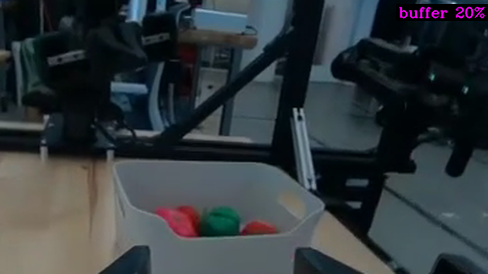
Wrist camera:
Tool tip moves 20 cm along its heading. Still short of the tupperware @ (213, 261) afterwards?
yes
